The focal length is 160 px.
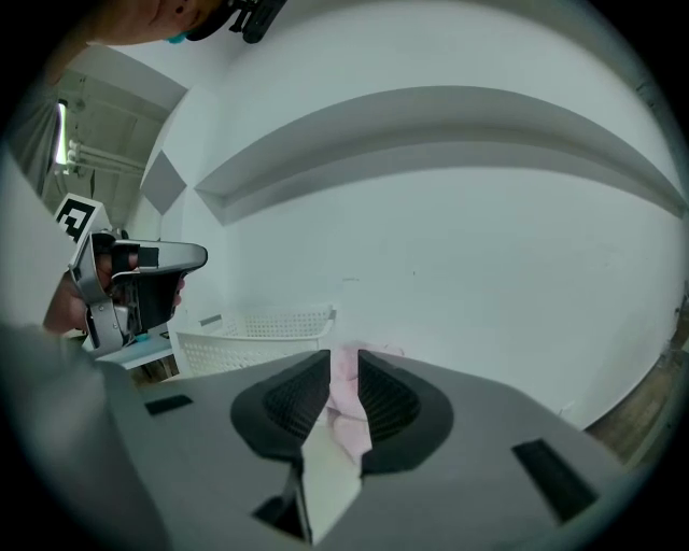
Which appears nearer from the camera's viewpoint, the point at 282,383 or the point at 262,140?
the point at 282,383

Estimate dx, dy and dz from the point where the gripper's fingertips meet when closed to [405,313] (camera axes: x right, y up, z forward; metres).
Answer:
(0.171, -0.057, 0.308)

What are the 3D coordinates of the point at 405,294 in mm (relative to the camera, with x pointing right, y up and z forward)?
(162, -58, 415)

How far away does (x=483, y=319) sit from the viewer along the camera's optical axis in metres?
0.349

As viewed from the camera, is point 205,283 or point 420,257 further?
point 205,283

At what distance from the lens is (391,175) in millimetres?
415

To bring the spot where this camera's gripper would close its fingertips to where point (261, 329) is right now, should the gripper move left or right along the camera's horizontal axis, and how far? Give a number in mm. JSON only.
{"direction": "left", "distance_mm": 263}

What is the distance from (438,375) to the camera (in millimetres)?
67

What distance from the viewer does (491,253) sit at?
341 mm

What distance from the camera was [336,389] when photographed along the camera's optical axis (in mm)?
230

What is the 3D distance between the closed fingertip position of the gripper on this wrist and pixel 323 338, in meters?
0.149

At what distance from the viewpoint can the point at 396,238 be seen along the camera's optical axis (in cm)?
41.8

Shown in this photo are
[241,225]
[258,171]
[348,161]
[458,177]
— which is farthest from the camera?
[241,225]

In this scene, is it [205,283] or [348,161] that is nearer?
[348,161]

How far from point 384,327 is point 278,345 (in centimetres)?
29.7

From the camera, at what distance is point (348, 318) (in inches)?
18.22

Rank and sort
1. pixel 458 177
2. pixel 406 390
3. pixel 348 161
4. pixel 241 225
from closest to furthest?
pixel 406 390 < pixel 458 177 < pixel 348 161 < pixel 241 225

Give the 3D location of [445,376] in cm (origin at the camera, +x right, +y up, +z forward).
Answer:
(5.0, -5.1, 6.5)

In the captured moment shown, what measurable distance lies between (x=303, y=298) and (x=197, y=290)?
0.442 m

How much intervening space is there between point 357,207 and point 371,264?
169 mm

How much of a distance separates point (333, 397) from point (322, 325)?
254mm

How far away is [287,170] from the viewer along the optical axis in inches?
20.28

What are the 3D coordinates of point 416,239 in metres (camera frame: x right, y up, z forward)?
(0.189, 0.087, 0.403)

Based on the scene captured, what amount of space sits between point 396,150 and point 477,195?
0.866 ft

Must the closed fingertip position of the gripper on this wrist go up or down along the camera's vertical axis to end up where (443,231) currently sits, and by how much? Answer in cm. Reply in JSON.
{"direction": "up", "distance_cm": 15.9}

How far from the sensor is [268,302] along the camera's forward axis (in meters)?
0.553

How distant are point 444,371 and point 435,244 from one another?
0.389 metres
